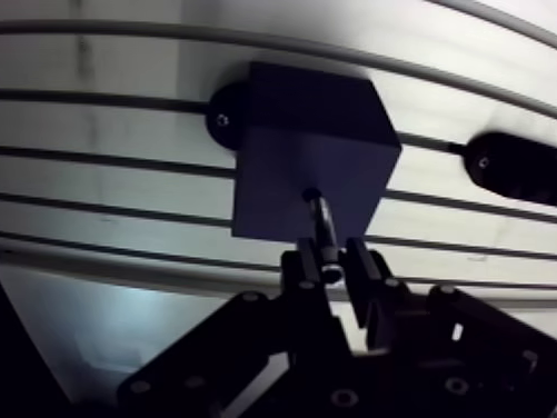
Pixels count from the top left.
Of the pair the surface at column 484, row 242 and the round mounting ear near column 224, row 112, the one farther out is the surface at column 484, row 242.
